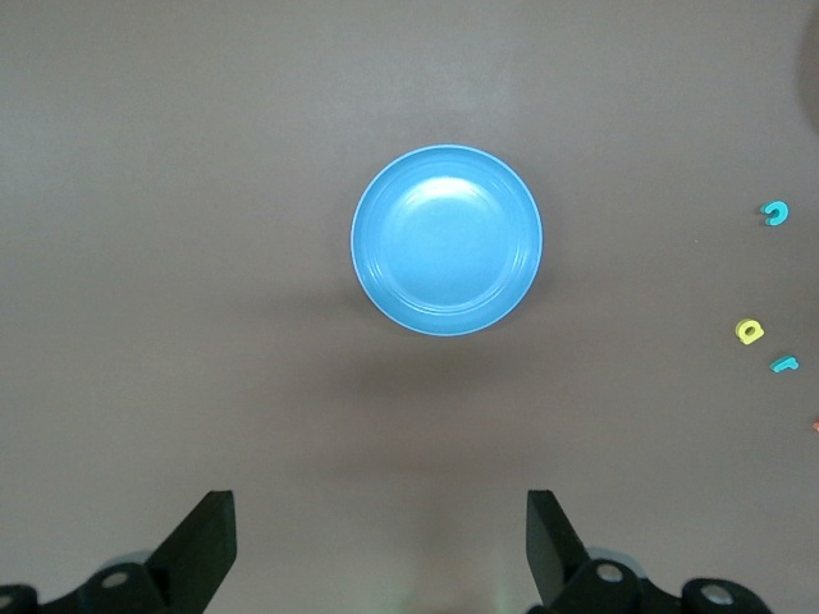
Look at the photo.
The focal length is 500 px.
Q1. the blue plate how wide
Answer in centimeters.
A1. 19.4cm

